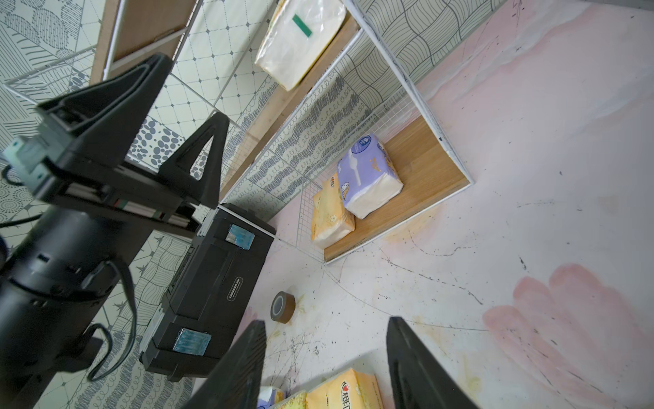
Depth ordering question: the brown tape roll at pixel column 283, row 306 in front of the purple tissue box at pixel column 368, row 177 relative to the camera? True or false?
false
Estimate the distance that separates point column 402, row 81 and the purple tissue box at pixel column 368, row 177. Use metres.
about 0.174 m
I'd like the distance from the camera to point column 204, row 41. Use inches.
about 19.6 in
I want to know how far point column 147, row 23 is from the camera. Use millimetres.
about 256 mm
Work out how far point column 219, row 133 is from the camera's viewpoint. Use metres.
about 0.203 m
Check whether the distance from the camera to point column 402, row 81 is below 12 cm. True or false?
false
